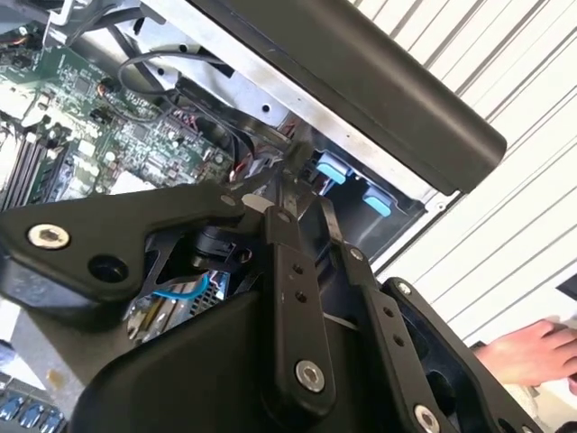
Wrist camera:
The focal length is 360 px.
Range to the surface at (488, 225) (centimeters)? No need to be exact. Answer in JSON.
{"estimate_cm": 37}
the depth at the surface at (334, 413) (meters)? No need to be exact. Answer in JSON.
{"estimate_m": 0.07}
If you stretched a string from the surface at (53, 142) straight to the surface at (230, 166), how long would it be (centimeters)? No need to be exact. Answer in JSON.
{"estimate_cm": 16}
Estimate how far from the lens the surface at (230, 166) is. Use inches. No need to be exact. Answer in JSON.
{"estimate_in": 13}
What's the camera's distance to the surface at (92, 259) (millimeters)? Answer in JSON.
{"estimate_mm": 68}
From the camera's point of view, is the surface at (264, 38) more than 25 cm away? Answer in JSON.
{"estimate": false}
